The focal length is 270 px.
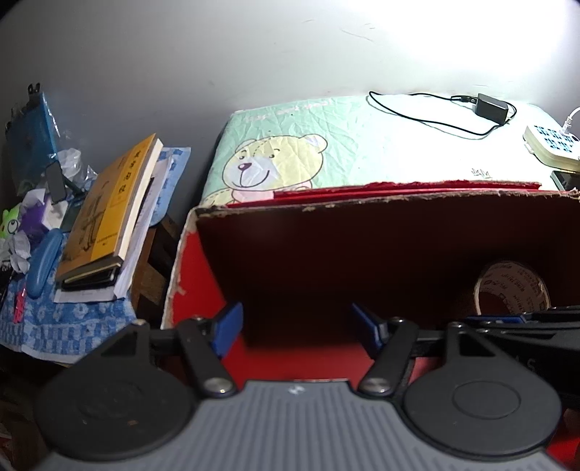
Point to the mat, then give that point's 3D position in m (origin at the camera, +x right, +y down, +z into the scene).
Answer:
(325,145), at (0.038, -0.145, 0.380)

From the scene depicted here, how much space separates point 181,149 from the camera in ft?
1.497

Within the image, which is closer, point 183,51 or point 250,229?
point 250,229

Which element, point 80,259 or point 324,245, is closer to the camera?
point 324,245

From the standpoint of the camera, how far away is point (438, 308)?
0.212 meters

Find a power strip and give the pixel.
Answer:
(551, 142)

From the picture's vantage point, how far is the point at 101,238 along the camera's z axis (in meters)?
0.286

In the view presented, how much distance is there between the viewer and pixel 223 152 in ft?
1.327

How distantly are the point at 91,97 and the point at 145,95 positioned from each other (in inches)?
5.33

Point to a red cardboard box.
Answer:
(363, 198)

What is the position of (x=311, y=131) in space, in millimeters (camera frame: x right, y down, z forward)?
(19, -177, 404)

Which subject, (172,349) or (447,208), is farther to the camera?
(447,208)

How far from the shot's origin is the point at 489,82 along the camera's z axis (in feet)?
1.300

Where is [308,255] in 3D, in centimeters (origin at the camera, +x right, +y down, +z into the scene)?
(0.6, 0.8, 18.4)

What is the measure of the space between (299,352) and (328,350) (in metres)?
0.024

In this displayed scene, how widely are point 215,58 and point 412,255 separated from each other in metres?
0.451

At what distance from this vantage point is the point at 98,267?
0.922 feet

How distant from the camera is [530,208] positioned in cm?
13.8

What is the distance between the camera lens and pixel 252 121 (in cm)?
44.6

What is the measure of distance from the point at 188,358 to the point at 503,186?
0.609 ft
